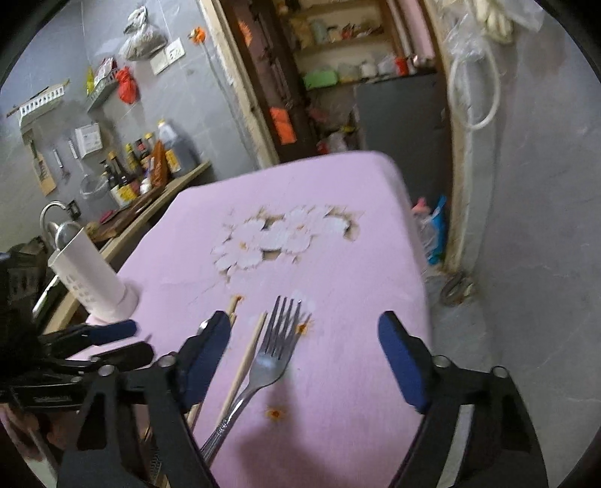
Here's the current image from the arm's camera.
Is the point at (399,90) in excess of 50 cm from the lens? Yes
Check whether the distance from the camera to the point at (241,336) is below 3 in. No
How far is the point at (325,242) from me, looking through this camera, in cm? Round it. Approximately 23 cm
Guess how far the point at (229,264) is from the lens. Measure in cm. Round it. Approximately 25 cm
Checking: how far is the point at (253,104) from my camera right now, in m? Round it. Approximately 0.68 m
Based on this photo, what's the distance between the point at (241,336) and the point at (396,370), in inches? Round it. Approximately 5 in
